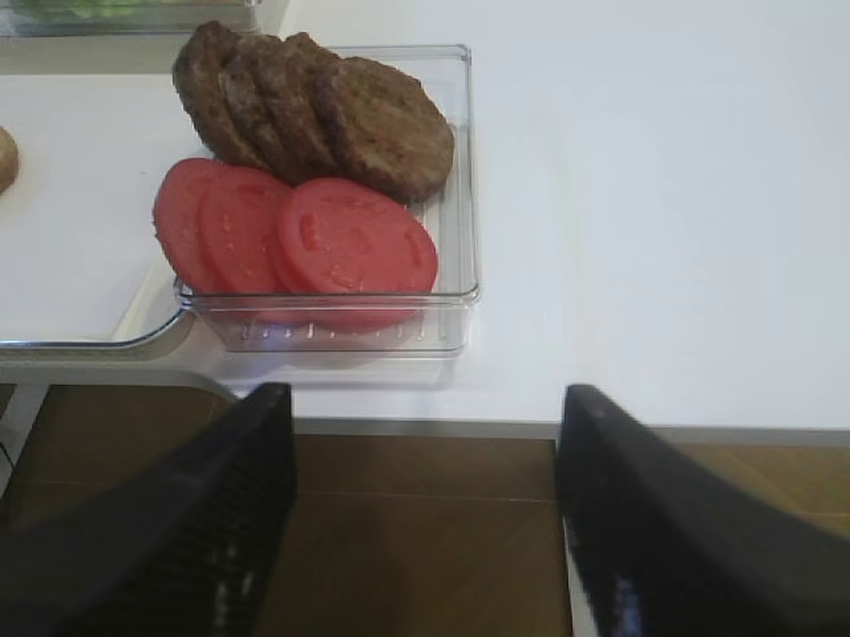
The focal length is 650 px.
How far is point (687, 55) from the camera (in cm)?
46.0
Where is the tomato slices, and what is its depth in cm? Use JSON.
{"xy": [295, 235], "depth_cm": 30.2}
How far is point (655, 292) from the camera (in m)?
0.335
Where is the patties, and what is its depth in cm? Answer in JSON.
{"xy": [322, 109], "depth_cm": 33.5}
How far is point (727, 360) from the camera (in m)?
0.310
